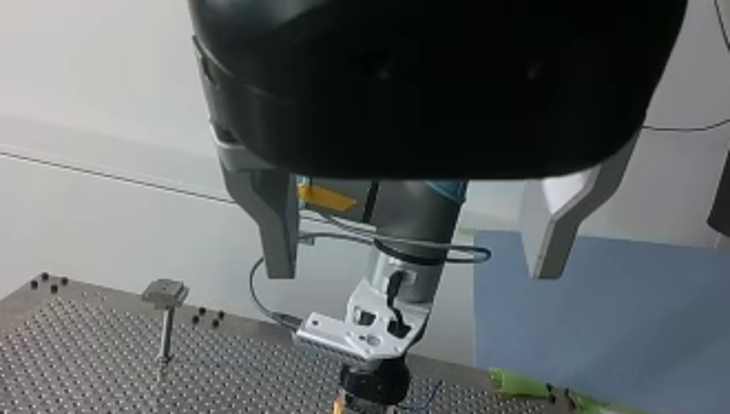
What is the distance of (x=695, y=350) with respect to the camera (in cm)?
112.6

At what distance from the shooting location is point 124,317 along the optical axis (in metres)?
0.944

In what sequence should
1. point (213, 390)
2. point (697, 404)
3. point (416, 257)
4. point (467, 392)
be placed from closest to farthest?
point (416, 257) → point (213, 390) → point (467, 392) → point (697, 404)

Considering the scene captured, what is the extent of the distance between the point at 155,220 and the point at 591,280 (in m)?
0.913

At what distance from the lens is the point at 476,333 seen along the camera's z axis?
3.802 feet

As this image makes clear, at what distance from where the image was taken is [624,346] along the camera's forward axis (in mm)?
1134

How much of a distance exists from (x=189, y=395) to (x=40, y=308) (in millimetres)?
279

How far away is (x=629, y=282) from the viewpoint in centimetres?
129.3

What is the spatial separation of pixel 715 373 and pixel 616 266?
0.303 m

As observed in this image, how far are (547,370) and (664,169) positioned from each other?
720 millimetres

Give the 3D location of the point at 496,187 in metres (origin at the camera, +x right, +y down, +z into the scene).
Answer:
(0.321, -0.048, 1.640)

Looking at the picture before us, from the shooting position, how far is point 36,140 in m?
1.524

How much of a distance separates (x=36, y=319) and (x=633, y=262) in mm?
1080

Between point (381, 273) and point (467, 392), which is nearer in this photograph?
point (381, 273)

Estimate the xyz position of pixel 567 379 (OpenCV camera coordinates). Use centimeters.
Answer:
(32.0, 27.3, 105.8)

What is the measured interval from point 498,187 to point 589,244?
304 millimetres

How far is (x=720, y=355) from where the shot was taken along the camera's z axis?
111.7 centimetres

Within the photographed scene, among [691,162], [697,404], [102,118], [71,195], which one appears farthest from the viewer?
[102,118]

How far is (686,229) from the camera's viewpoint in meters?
1.602

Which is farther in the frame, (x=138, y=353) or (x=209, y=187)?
(x=209, y=187)

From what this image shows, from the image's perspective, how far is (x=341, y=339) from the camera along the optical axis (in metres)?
0.583

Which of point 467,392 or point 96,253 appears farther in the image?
point 96,253

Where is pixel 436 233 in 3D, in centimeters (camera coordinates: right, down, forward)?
(6.3, 2.3, 58.4)
